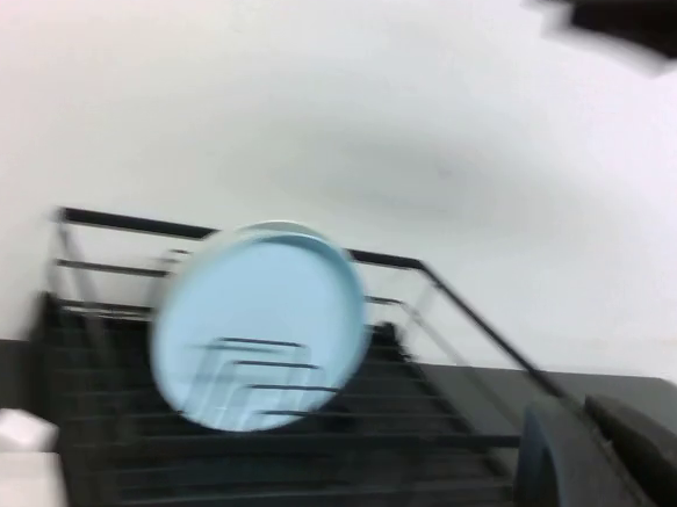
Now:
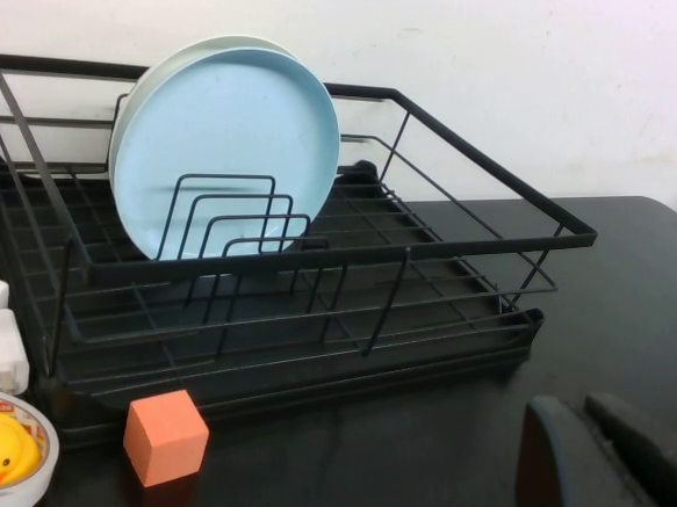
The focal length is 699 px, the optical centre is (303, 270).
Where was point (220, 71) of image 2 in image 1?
[262, 249]
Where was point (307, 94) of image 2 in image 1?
[339, 273]
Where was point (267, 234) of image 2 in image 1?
[290, 395]
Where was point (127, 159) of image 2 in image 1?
[171, 319]
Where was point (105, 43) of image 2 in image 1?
[165, 207]
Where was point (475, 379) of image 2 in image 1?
out of view
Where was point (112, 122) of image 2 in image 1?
[159, 274]
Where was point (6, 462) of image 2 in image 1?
out of view
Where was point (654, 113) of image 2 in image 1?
[671, 300]
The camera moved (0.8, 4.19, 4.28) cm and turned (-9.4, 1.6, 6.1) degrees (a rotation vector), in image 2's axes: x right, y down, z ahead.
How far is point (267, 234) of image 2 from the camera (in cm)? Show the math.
Match in image 1: (290, 395)
Lens distortion: small
Corrected for the turn = (290, 395) rotated by (9.4, -1.6, -6.1) degrees = (278, 281)
Shift in y = 281 - 234 = 47 px
Pixels from centre = 281 - 270 = 11 px
Depth = (focal length * move down - pixels from centre * move ahead) / shift = (699 * 4.19 - 11 * 4.28) / 47 = (2928.81 - 47.08) / 47 = 2881.73 / 47 = 61.3 cm
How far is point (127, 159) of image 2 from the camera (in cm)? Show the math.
Match in image 1: (171, 319)
Lens distortion: small
Corrected for the turn = (171, 319) rotated by (9.4, -1.6, -6.1) degrees = (150, 219)
Shift in y = 219 - 159 = 60 px
Pixels from centre = 219 - 270 = -51 px
Depth = (focal length * move down - pixels from centre * move ahead) / shift = (699 * 4.19 - (-51) * 4.28) / 60 = (2928.81 - (-218.28)) / 60 = 3147.09 / 60 = 52.5 cm
